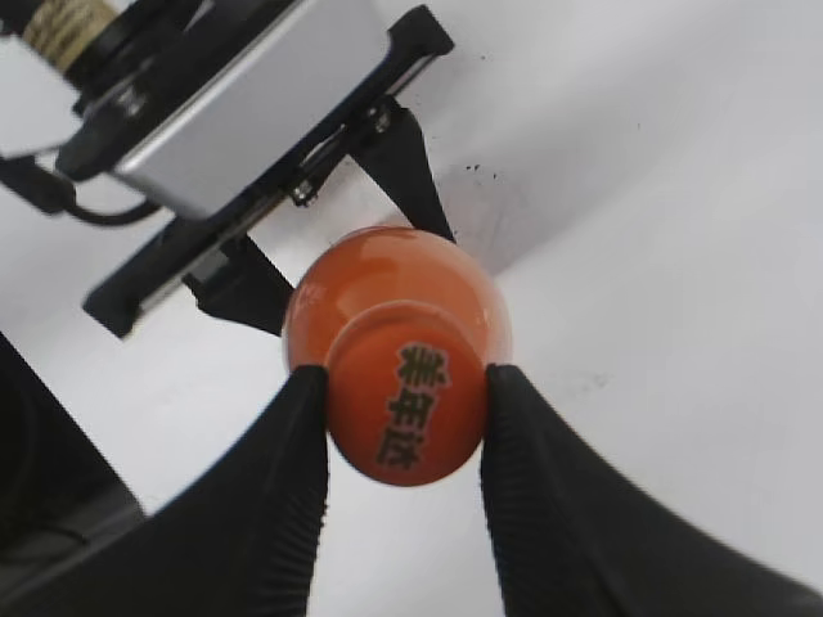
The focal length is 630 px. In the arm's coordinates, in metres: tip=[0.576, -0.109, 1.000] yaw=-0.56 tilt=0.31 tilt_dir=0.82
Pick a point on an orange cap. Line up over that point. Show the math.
Orange cap: at (404, 404)
Going straight down, the gripper lands at: (408, 418)
Gap right in the picture ≈ -0.001 m
Gap up in the picture ≈ 0.006 m
Picture right, in the arm's axes = (cos(yaw), sin(yaw)) = (cos(-0.56), sin(-0.56)) = (0.847, -0.531)
Picture up, in the arm's axes = (-sin(yaw), cos(yaw)) = (0.531, 0.847)
Move = gap right × picture right + gap up × picture up = -0.001 × (0.847, -0.531) + 0.006 × (0.531, 0.847) = (0.002, 0.006) m
Target = tip + move = (0.576, -0.109) + (0.002, 0.006) = (0.578, -0.103) m
Length of the move = √(0.002² + 0.006²) = 0.006 m
Lined up before moving (within 0.02 m)? 0.006 < 0.02, so yes
